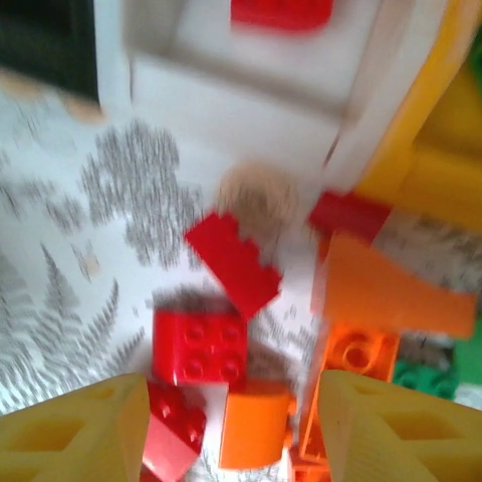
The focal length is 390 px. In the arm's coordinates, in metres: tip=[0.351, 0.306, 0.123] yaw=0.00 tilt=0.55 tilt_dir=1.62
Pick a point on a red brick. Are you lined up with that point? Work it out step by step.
Red brick: pixel (199, 347)
Going straight down, the gripper lands at: (238, 340)
Error right in the picture ≈ -0.018 m
Error up in the picture ≈ -0.003 m
Picture right, in the arm's axes = (cos(yaw), sin(yaw)) = (cos(0.00), sin(0.00)) = (1.000, 0.000)
Picture up, in the arm's axes = (-sin(yaw), cos(yaw)) = (0.000, 1.000)
Move = error right × picture right + error up × picture up = -0.018 × (1.000, 0.000) + (-0.003) × (0.000, 1.000) = (-0.018, -0.003) m
Target = tip + move = (0.351, 0.306) + (-0.018, -0.003) = (0.333, 0.303) m
Length of the move = √((-0.018)² + (-0.003)²) = 0.018 m
Lined up (within 0.02 m)? 0.018 < 0.02, so yes
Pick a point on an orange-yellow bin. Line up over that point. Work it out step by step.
Orange-yellow bin: pixel (467, 161)
Going straight down, the gripper lands at: (238, 340)
Error right in the picture ≈ 0.096 m
Error up in the picture ≈ 0.073 m
Picture right, in the arm's axes = (cos(yaw), sin(yaw)) = (cos(0.00), sin(0.00)) = (1.000, 0.000)
Picture up, in the arm's axes = (-sin(yaw), cos(yaw)) = (0.000, 1.000)
Move = error right × picture right + error up × picture up = 0.096 × (1.000, 0.000) + 0.073 × (0.000, 1.000) = (0.096, 0.073) m
Target = tip + move = (0.351, 0.306) + (0.096, 0.073) = (0.447, 0.379) m
Length of the move = √(0.096² + 0.073²) = 0.121 m
Lined up already (within 0.02 m)? 0.121 ≥ 0.02, so no
